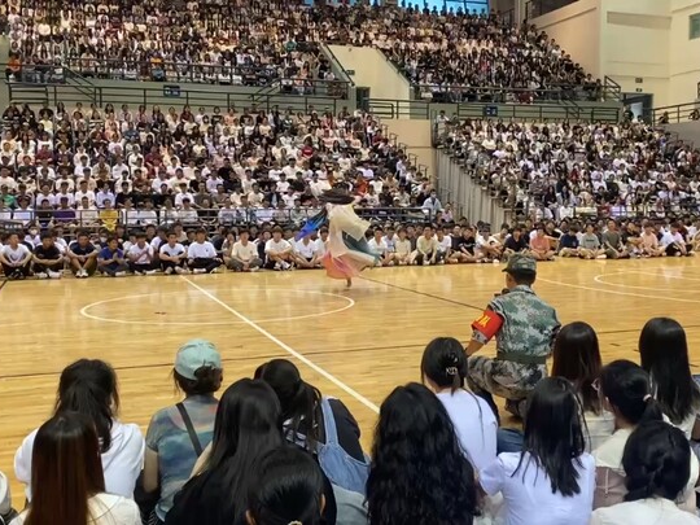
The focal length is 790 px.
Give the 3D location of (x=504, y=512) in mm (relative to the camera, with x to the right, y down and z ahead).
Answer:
(529, 854, 2686)

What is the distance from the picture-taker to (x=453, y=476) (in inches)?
97.6

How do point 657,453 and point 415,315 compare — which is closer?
point 657,453

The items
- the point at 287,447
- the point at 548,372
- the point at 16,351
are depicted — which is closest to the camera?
the point at 287,447

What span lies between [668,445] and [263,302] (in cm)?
914

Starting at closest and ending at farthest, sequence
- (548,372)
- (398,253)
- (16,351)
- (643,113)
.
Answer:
(548,372) < (16,351) < (398,253) < (643,113)

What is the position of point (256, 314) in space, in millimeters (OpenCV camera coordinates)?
(-1172, 649, 9976)

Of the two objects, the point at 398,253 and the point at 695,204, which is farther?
the point at 695,204

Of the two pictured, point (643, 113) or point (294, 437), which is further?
point (643, 113)

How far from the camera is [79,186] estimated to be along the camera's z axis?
736 inches

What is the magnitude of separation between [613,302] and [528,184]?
13.3 meters

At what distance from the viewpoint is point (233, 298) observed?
11641mm

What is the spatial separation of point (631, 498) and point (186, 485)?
4.51 feet

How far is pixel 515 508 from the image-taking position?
8.53 ft

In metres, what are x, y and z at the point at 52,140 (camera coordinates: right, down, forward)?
(-7.56, -3.10, 20.54)

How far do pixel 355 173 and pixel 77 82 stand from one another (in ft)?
30.3

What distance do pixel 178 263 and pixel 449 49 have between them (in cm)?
2000

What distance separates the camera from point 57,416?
2.36m

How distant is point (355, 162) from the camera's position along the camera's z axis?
22.8 meters

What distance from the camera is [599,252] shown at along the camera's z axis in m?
19.2

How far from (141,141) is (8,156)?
3411 mm

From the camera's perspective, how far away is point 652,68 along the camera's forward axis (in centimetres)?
3386

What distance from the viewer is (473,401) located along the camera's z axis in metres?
3.45
